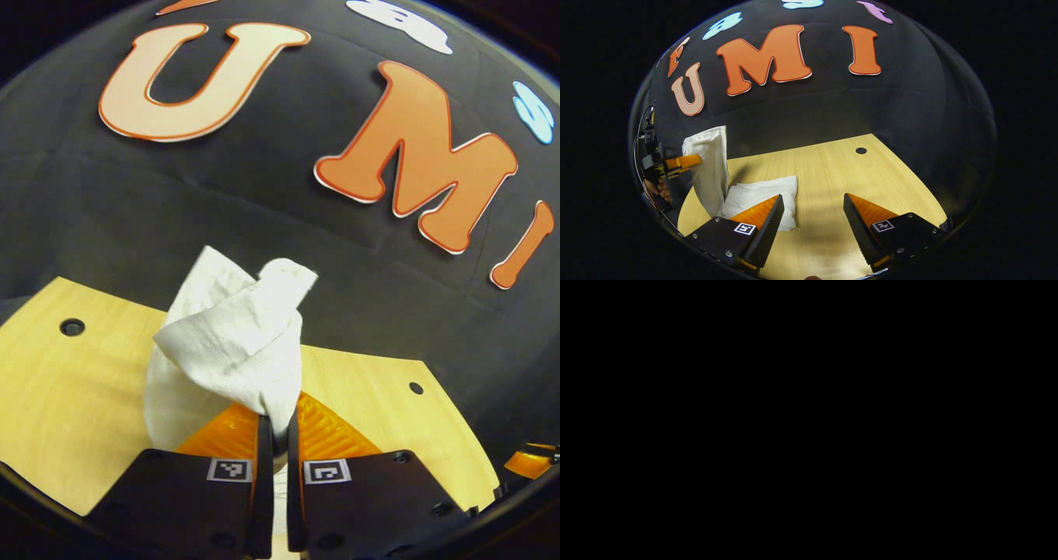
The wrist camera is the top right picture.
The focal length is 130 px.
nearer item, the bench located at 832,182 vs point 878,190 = point 878,190
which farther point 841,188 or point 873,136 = point 873,136
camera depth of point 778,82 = 434 mm
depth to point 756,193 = 394 mm
